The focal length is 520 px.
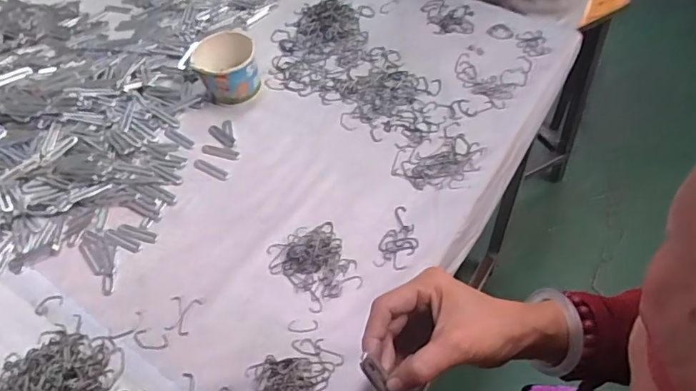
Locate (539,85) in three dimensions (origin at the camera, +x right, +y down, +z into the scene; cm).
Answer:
(28.8, -16.7, 78.7)

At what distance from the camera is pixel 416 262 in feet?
1.990

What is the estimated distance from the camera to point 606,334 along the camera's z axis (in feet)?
1.226

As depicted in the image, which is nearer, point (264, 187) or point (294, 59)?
point (264, 187)

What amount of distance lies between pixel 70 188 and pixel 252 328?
0.326 metres

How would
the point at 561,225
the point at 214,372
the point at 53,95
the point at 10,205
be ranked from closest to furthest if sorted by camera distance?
the point at 214,372, the point at 10,205, the point at 53,95, the point at 561,225

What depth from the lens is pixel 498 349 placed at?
0.339 metres

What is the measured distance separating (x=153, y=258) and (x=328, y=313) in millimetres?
229

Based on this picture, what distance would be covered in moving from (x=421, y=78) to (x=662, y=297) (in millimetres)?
726

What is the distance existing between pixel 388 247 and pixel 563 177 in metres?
1.251

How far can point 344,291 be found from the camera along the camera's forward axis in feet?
1.934

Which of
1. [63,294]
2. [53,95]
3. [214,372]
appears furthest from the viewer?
[53,95]

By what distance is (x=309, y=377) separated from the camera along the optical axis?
532mm

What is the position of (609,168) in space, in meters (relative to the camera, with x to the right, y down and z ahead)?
(0.864, -0.091, 1.724)

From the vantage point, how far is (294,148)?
0.722 meters

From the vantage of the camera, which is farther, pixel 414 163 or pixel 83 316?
pixel 414 163

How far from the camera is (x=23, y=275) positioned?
2.080ft

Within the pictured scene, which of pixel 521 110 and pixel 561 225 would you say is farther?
pixel 561 225

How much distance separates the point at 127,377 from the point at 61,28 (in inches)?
26.25

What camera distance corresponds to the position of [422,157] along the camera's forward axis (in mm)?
698

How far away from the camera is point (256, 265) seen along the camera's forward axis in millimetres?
617

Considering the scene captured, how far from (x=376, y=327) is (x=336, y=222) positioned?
1.012ft

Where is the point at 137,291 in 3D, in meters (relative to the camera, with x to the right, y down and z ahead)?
(-0.246, 0.112, 0.609)
